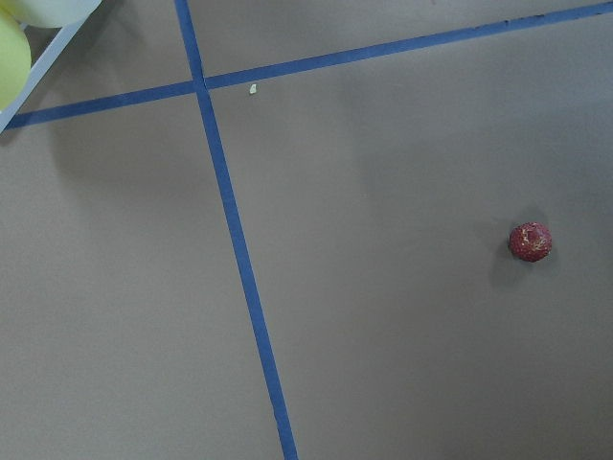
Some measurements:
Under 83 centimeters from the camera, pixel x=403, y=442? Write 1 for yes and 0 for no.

1

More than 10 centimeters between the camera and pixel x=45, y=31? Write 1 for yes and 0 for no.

1

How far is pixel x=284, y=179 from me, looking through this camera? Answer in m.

0.348

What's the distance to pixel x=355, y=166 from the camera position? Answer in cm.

35.5

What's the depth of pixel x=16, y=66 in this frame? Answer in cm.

25.2

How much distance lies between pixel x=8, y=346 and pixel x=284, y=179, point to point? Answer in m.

0.232

